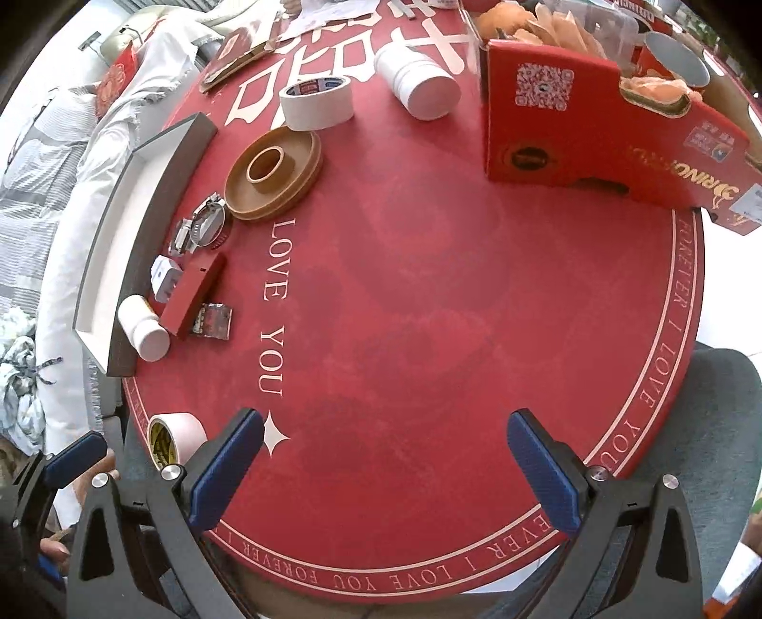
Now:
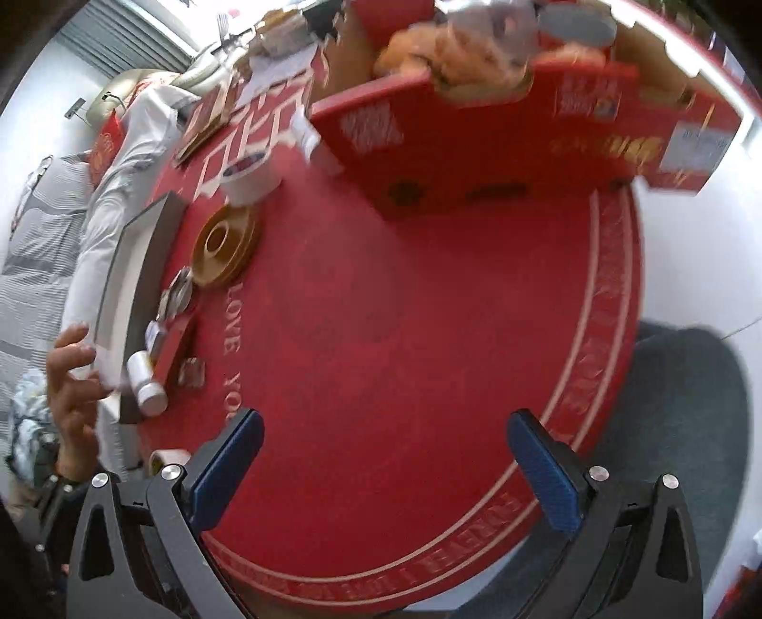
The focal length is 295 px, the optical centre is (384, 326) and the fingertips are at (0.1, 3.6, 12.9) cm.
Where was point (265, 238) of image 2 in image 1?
[328, 173]
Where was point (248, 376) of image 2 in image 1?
[294, 332]
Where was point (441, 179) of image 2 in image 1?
[569, 158]
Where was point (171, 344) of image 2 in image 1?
[187, 284]
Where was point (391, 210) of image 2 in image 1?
[506, 170]
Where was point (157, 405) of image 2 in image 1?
[154, 348]
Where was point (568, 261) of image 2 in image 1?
[652, 265]
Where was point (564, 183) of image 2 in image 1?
[658, 195]
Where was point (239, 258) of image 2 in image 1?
[295, 191]
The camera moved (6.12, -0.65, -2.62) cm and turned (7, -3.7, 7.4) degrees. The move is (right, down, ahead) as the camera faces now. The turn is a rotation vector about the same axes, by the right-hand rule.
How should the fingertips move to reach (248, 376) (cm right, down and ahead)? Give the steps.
Match in image 1: (294, 332)
Lens distortion: too large to triangulate
Depth by eye: about 19.6 cm
Right of the camera: about -9.9 cm
Down from the camera: about 3.7 cm
Offset = (right, down, depth) - fingertips = (-9.9, 3.7, 19.6) - (0.1, 3.6, 12.9) = (-10.0, 0.1, 6.7) cm
If I closed now, would that point be between the fingertips? no
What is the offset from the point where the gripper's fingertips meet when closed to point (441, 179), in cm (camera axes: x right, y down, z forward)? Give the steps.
Match in image 1: (569, 158)
Lens distortion: too large to triangulate
Depth by eye: about 14.4 cm
Right of the camera: about 3.1 cm
Down from the camera: about -8.0 cm
Offset = (right, down, depth) - fingertips = (3.1, -8.0, 14.4) - (0.1, 3.6, 12.9) = (3.0, -11.6, 1.5) cm
If I closed now, would that point be between the fingertips? no
